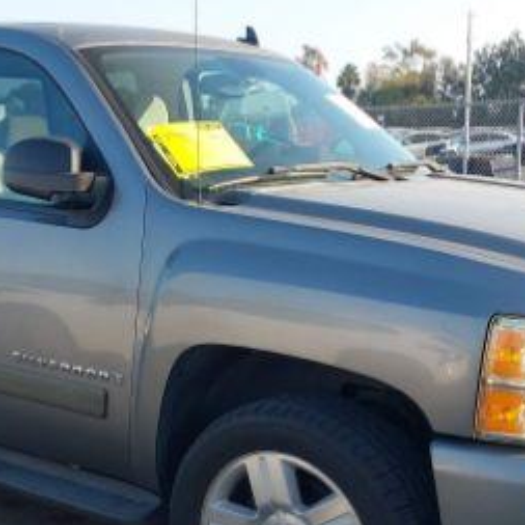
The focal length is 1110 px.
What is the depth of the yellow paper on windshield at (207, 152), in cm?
369.1
